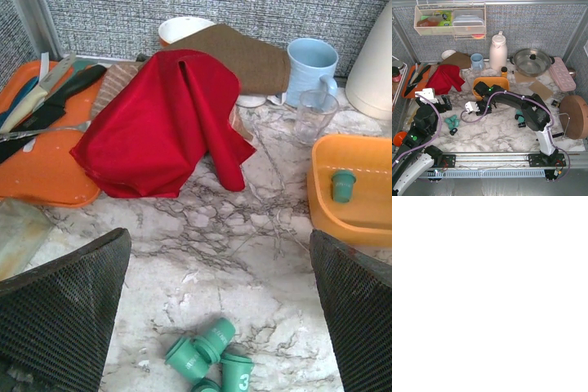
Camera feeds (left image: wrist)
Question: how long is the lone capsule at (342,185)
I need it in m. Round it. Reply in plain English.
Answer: around 0.05m

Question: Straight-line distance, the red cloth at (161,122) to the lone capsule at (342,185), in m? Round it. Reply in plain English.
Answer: About 0.28m apart.

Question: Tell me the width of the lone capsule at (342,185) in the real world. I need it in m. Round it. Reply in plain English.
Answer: Approximately 0.03m.

